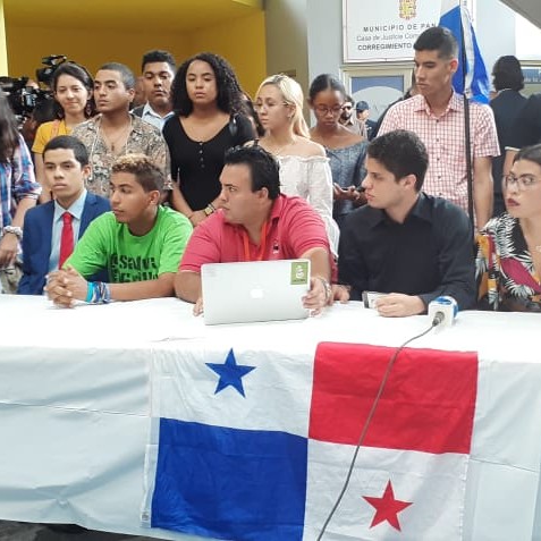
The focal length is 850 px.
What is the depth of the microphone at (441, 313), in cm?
228.1
